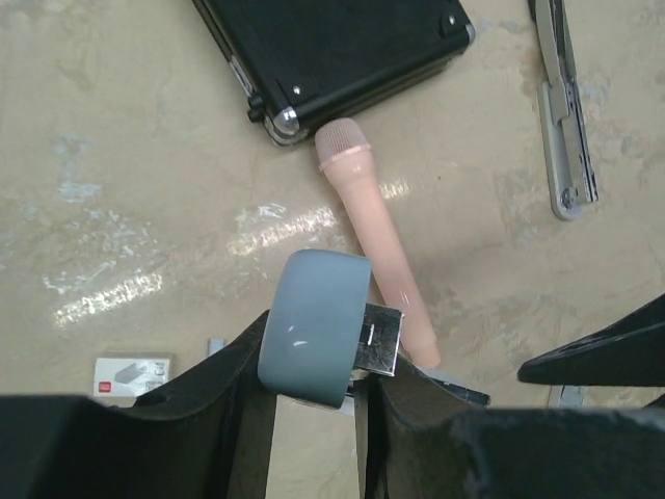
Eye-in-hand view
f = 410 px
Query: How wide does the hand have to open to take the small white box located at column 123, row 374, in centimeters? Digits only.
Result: 3.1
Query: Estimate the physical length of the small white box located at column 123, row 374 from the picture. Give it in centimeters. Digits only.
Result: 5.4
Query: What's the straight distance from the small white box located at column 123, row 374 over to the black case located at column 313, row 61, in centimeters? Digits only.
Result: 28.8
